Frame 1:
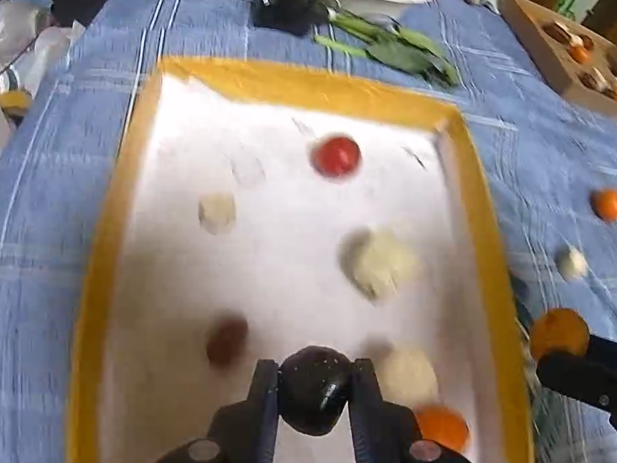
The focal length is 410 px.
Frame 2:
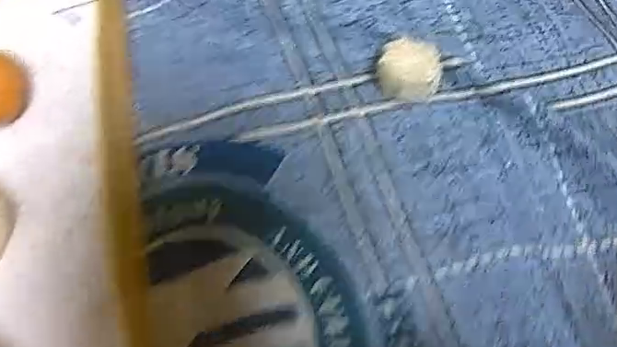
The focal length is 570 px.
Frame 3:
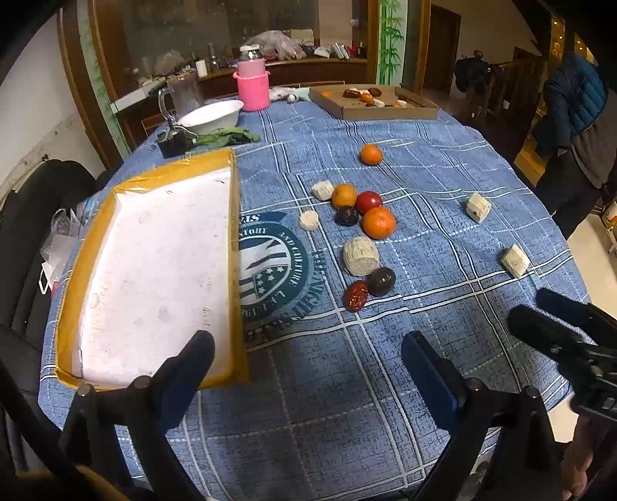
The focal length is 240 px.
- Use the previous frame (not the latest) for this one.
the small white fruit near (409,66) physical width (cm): 3
